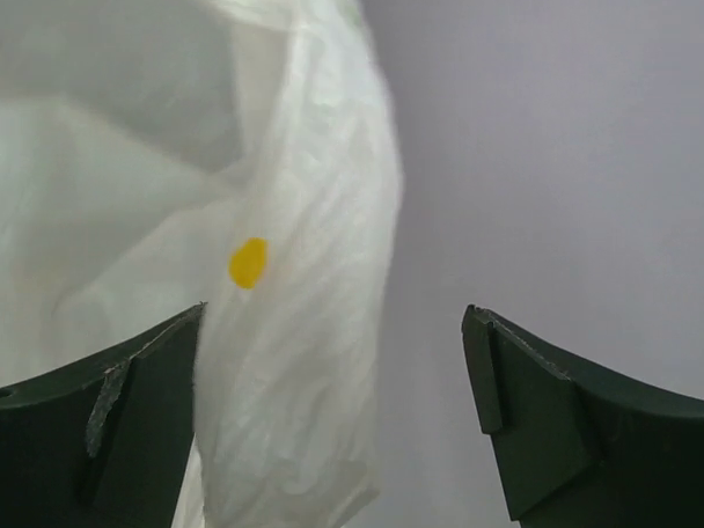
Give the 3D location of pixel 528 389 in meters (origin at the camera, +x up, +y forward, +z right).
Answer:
(-0.029, 0.104, 0.041)

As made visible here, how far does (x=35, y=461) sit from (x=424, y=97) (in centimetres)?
35.4

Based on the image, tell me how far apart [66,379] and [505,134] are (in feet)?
0.97

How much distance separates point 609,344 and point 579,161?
0.358 feet

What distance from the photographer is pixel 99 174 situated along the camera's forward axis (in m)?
0.28

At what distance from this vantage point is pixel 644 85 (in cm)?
24.1

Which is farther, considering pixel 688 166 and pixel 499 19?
pixel 499 19

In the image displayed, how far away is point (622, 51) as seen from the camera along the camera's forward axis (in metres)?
0.25

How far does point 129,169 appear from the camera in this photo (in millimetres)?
285

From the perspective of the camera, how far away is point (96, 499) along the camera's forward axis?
0.265 feet

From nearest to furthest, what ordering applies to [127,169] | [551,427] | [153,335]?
[551,427], [153,335], [127,169]

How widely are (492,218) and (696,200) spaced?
119 millimetres

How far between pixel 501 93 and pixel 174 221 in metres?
0.23

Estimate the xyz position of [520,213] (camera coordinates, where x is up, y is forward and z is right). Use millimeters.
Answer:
(34, 303, 113)

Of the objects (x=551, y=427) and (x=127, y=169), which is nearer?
(x=551, y=427)

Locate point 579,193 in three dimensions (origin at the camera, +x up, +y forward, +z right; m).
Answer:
(0.042, 0.271, 0.137)

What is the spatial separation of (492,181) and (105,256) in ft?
0.85

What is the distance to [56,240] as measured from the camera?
0.27 m

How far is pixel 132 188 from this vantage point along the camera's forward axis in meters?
0.28

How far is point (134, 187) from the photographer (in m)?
0.28

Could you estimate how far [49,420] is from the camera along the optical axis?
2.68 inches

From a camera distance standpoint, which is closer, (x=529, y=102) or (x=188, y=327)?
(x=188, y=327)

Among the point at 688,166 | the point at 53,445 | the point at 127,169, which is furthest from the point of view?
the point at 127,169
